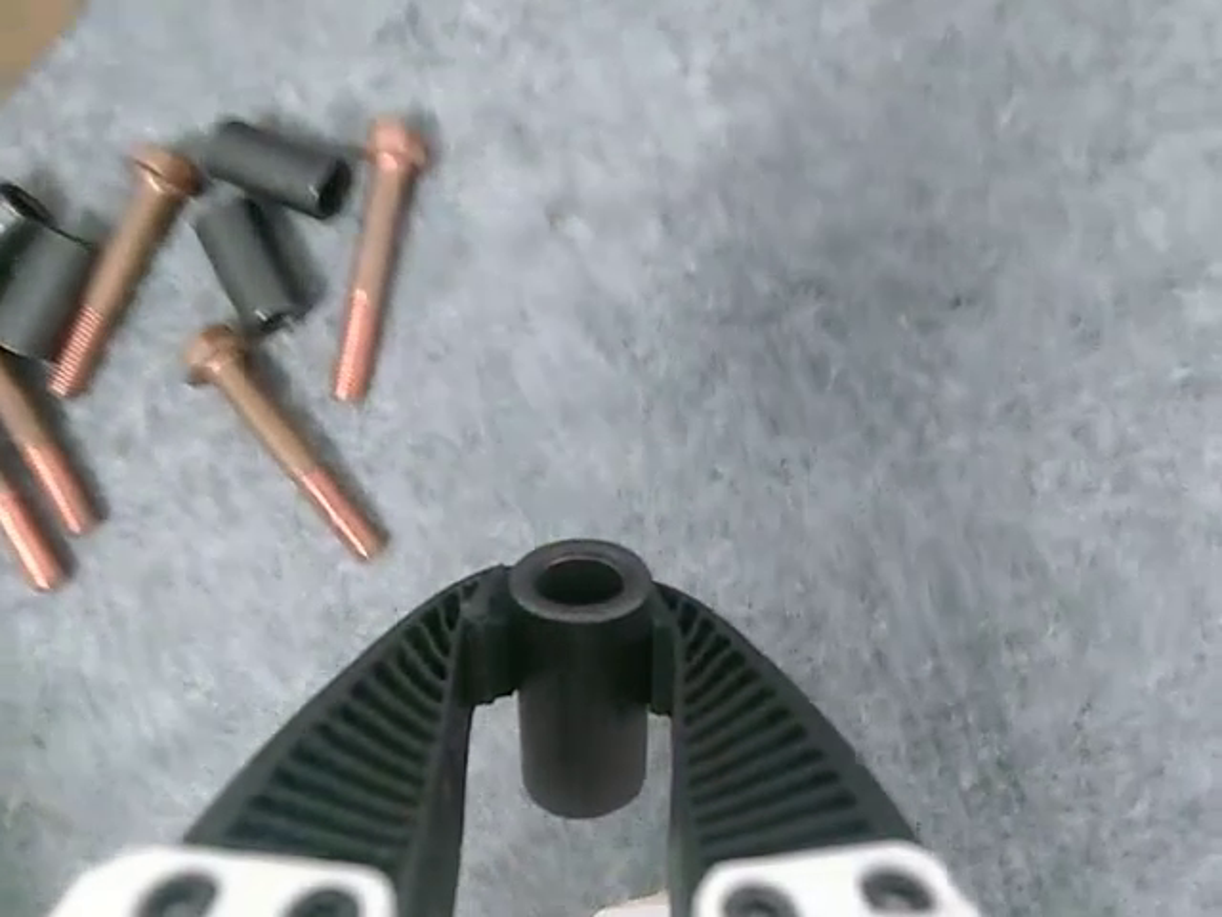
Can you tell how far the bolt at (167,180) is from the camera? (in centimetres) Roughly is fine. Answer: Roughly 23 centimetres
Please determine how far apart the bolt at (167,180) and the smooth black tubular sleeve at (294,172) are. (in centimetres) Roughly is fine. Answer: Roughly 4 centimetres
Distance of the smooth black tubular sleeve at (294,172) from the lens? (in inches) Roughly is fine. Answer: Roughly 9 inches
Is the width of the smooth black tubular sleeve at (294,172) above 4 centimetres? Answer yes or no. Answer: No
